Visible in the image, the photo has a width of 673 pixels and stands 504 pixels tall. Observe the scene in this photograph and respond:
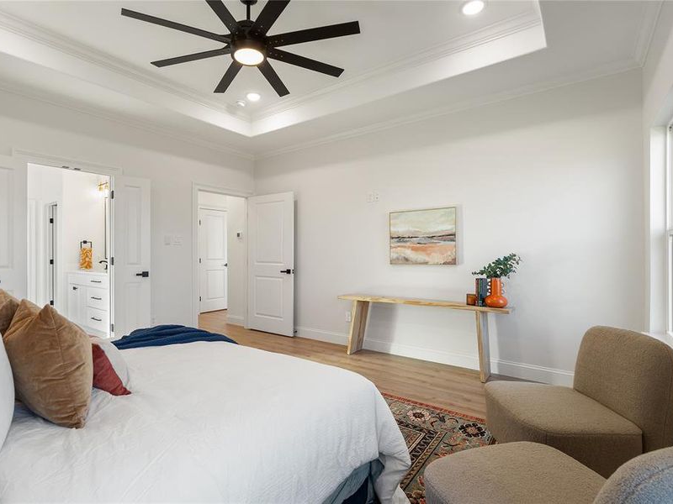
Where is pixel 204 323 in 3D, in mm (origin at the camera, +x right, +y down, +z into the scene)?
(-2244, 1222, 6189)

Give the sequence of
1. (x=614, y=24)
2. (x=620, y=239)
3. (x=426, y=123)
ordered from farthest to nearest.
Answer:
(x=426, y=123) > (x=620, y=239) > (x=614, y=24)

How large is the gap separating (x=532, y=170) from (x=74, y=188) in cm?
618

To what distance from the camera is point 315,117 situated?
4.25 meters

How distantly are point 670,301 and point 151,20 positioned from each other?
399 cm

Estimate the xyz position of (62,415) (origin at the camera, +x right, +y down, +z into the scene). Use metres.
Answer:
(-0.86, 0.51, 1.12)

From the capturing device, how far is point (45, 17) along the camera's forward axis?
2.76m

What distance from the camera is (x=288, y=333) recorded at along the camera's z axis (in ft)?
17.1

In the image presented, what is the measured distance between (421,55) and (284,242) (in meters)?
2.92

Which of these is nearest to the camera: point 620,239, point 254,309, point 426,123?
point 620,239

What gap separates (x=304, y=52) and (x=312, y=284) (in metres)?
2.89

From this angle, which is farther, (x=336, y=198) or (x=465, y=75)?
(x=336, y=198)

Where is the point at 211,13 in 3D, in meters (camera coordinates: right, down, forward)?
(-0.96, -1.82, 2.78)

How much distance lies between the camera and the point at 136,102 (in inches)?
147

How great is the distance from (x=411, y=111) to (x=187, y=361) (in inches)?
138

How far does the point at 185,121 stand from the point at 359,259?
267cm

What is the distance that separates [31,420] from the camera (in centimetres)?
116

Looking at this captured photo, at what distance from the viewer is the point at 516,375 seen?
3.64 metres

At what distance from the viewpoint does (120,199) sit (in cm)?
407

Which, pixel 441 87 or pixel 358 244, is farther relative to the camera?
pixel 358 244

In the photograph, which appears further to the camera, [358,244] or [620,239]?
[358,244]

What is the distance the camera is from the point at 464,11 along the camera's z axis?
111 inches

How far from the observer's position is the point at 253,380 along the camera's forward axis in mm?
1546
